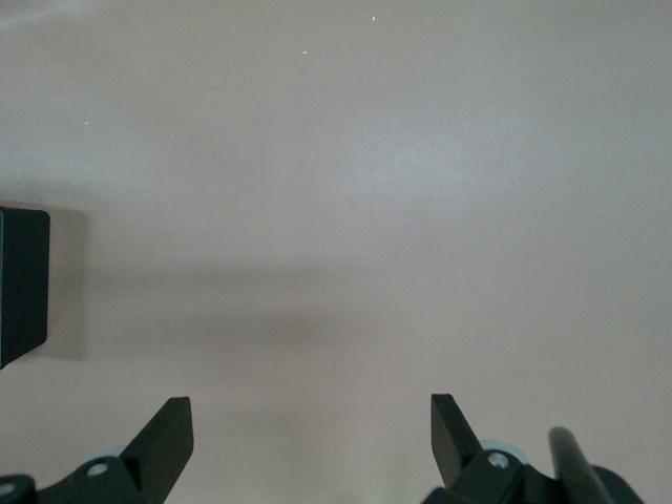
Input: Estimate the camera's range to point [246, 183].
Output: 63.9 cm
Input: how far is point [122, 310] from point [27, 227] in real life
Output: 18.3 cm
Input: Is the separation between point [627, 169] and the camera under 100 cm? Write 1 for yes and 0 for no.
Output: 1
